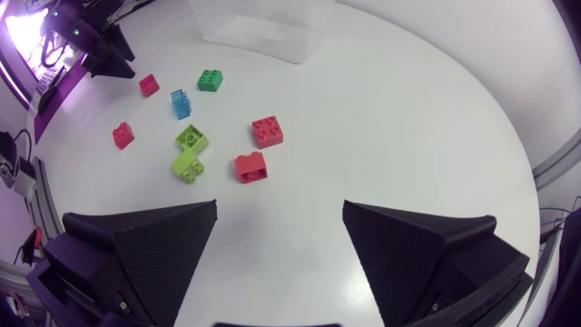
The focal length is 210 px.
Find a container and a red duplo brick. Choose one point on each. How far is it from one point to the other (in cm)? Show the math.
Container: at (275, 27), depth ≈ 28.4 cm
Red duplo brick: at (251, 166), depth ≈ 21.9 cm
Difference in the image plane ≈ 21.4 cm
Depth difference = 28.4 − 21.9 = 6.5 cm
Distance = √(difference in the image plane² + depth difference²) = √(21.4² + 6.5²) = 22.4 cm
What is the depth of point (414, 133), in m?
0.277
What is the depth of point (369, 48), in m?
0.374
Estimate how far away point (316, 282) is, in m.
0.190
